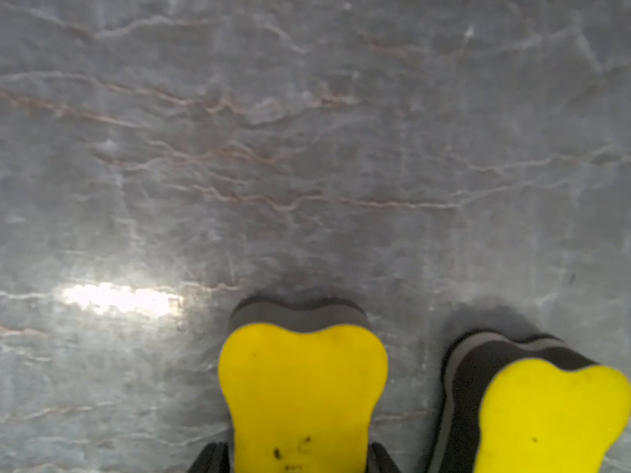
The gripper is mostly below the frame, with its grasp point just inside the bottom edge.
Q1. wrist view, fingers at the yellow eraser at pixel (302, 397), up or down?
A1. up

